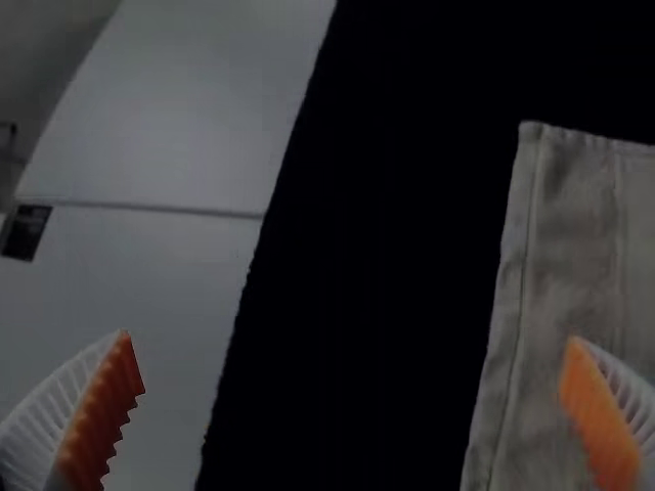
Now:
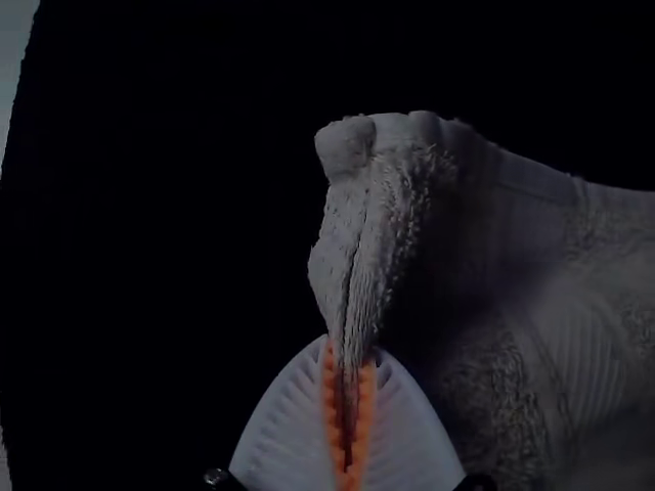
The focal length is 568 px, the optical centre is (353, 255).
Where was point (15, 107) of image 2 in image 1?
[310, 78]
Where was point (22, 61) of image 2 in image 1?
[316, 45]
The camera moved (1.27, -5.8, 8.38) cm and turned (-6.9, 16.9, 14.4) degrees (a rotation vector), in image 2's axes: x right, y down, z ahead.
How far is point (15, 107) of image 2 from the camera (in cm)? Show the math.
In image 1: (310, 78)
Lens distortion: too large to triangulate
Estimated depth ≈ 22.9 cm
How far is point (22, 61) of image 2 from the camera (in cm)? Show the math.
In image 1: (316, 45)
Lens distortion: too large to triangulate
Estimated depth ≈ 23.8 cm
